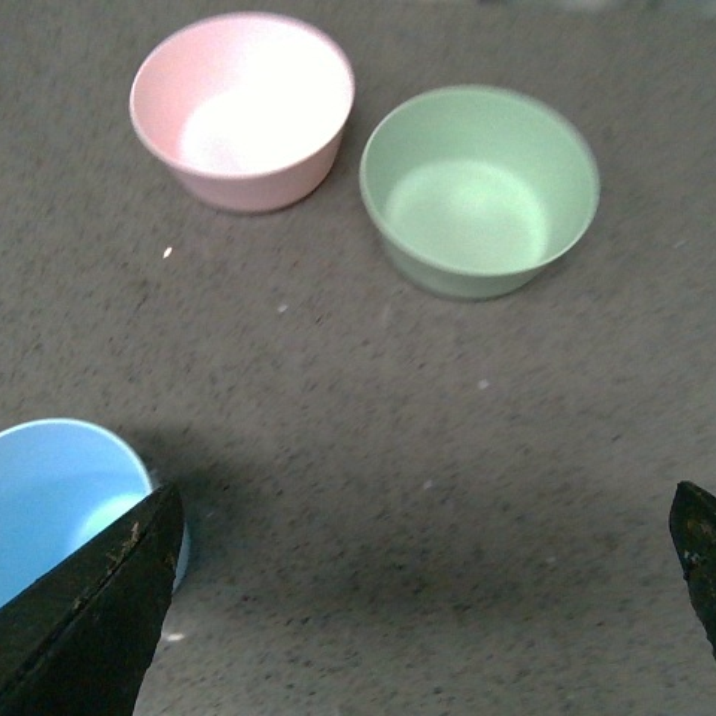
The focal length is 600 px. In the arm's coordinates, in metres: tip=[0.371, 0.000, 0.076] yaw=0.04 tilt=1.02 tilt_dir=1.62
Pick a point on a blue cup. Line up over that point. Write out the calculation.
Blue cup: pixel (46, 484)
Going straight down, the gripper lands at: (388, 611)
Error right in the picture ≈ -0.137 m
Error up in the picture ≈ 0.039 m
Picture right, in the arm's axes = (cos(yaw), sin(yaw)) = (cos(0.04), sin(0.04)) = (0.999, 0.040)
Picture up, in the arm's axes = (-sin(yaw), cos(yaw)) = (-0.040, 0.999)
Move = error right × picture right + error up × picture up = -0.137 × (0.999, 0.040) + 0.039 × (-0.040, 0.999) = (-0.138, 0.033) m
Target = tip + move = (0.371, 0.000) + (-0.138, 0.033) = (0.233, 0.033) m
Distance to move = √((-0.138)² + 0.033²) = 0.142 m
Lined up to begin with (within 0.02 m)? 0.142 ≥ 0.02, so no
